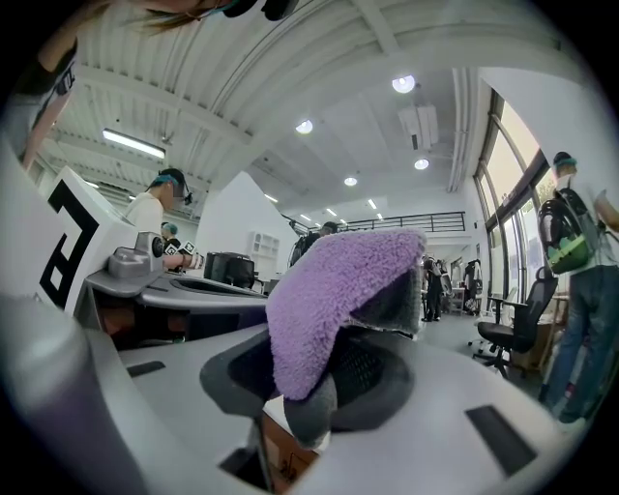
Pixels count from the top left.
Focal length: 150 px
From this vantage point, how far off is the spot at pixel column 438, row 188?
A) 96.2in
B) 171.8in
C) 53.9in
B) 171.8in
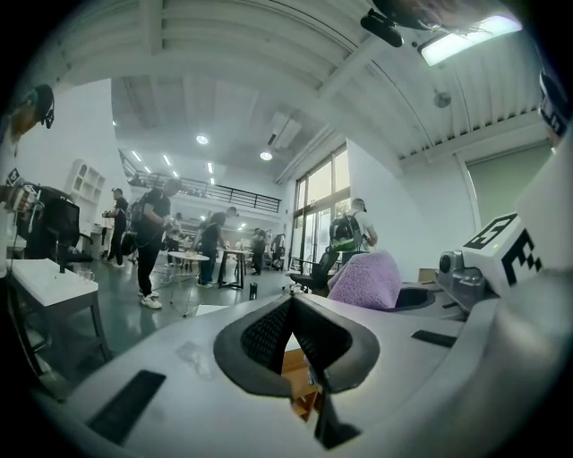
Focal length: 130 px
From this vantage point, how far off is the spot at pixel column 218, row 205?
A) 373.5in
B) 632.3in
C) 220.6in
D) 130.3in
C) 220.6in
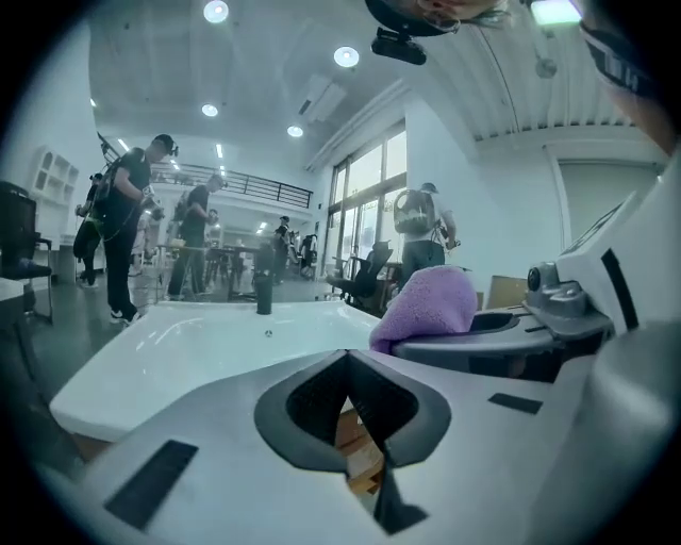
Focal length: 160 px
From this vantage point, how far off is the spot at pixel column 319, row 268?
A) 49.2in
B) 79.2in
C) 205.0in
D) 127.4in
C) 205.0in
